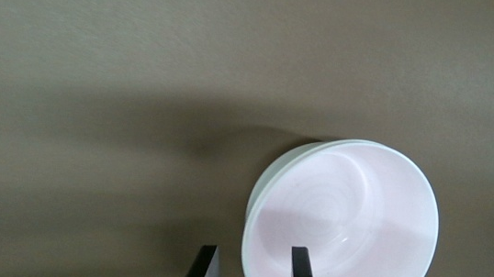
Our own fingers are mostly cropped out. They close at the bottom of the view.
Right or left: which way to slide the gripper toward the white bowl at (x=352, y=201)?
right
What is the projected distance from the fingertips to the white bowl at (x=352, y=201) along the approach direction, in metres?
0.08 metres
